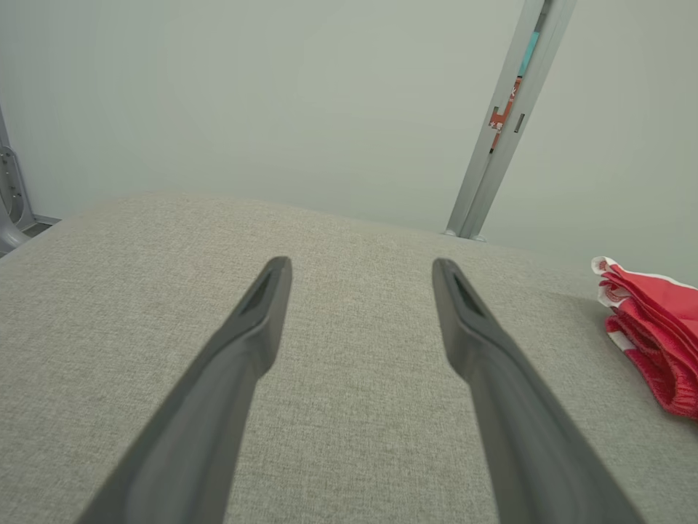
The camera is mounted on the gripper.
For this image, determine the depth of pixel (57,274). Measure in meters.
~0.284 m
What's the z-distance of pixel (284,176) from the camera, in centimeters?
~74.1 cm
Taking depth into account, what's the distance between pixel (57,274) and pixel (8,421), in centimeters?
~13.8 cm
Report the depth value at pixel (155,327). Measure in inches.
~9.8 in
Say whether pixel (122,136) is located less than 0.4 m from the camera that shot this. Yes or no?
no
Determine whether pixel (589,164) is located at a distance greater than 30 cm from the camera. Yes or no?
yes
